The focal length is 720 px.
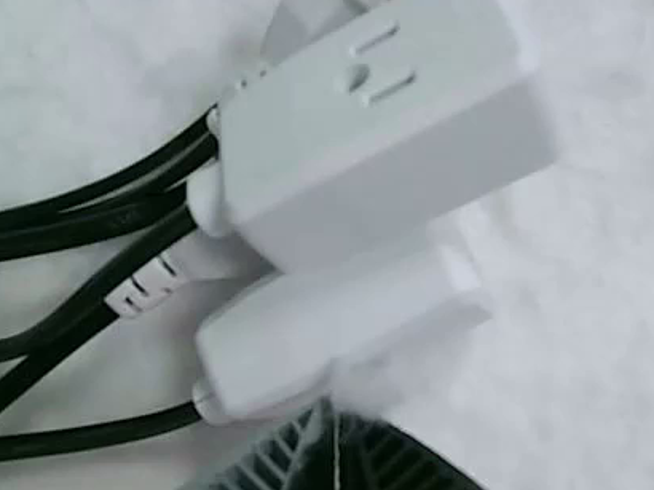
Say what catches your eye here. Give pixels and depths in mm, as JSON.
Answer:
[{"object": "white plug", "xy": [329, 326], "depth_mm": 117}, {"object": "white outlet block", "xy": [375, 114], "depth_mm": 100}]

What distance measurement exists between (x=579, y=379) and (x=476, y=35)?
70 millimetres

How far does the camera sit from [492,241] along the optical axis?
142mm

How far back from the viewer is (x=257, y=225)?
0.353 ft

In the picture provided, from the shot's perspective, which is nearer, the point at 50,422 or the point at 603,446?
the point at 603,446

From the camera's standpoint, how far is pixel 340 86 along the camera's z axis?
107 mm

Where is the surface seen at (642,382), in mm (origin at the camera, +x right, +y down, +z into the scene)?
(59, 25, 130)

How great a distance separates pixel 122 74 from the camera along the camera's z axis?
169 mm

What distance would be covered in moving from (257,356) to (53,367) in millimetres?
49

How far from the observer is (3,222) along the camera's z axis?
0.524 feet

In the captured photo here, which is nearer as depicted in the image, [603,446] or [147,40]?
[603,446]

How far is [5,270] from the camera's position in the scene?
0.536 feet

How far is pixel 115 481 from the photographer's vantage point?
146mm

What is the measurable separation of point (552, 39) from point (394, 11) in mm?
56

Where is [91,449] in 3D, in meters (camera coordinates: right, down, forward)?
(-0.048, 0.042, 0.149)

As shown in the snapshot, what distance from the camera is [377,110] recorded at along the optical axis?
0.10m

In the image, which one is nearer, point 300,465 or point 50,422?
point 300,465
